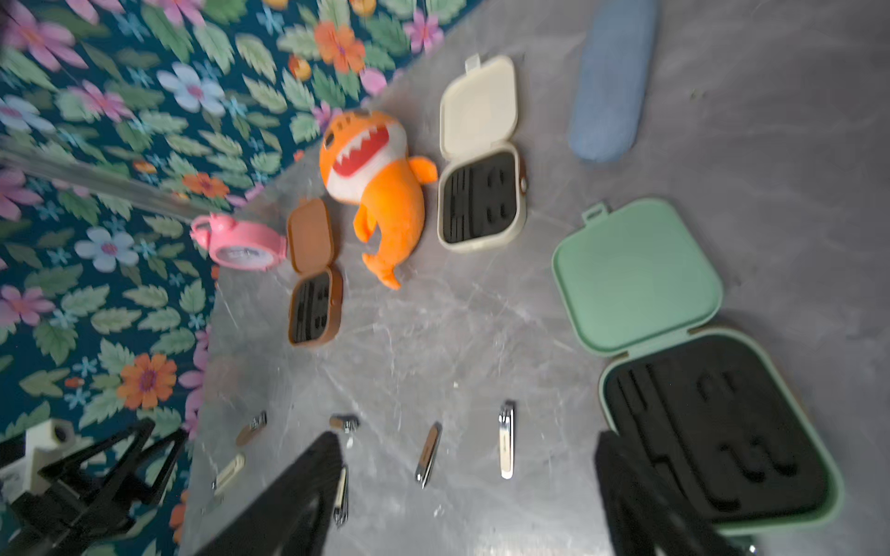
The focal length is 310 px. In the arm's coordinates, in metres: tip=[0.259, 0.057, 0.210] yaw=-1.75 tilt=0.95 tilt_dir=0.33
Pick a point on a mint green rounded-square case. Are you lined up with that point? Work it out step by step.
Mint green rounded-square case: at (638, 281)
Where the gripper would land, going straight down: (594, 413)
Gap right in the picture: about 0.047 m
Gap up in the picture: about 0.094 m
Picture right, in the arm's axes = (cos(yaw), sin(yaw)) = (cos(-1.75), sin(-1.75)) = (-0.178, -0.984)
Picture up, in the arm's axes = (-sin(yaw), cos(yaw)) = (0.984, -0.178)
Move = gap right * picture right + gap up * picture up = 0.047 * (-0.178, -0.984) + 0.094 * (0.984, -0.178) = (0.084, -0.063) m
New position = tip + move = (0.259, 0.057) + (0.084, -0.063) = (0.343, -0.006) m
Length of the move = sqrt(0.084^2 + (-0.063)^2) = 0.105 m
Lined up (within 0.02 m)? 0.105 >= 0.02, so no
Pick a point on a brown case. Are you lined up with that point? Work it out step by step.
Brown case: at (316, 300)
Where the gripper would land, going straight down: (594, 413)
Gap right in the picture: about -0.376 m
Gap up in the picture: about 0.135 m
Picture right, in the arm's axes = (cos(yaw), sin(yaw)) = (cos(-1.75), sin(-1.75)) = (-0.178, -0.984)
Picture up, in the arm's axes = (-sin(yaw), cos(yaw)) = (0.984, -0.178)
Move = gap right * picture right + gap up * picture up = -0.376 * (-0.178, -0.984) + 0.135 * (0.984, -0.178) = (0.200, 0.346) m
New position = tip + move = (0.259, 0.057) + (0.200, 0.346) = (0.459, 0.403) m
Length of the move = sqrt(0.200^2 + 0.346^2) = 0.400 m
Lined up (within 0.02 m)? 0.400 >= 0.02, so no
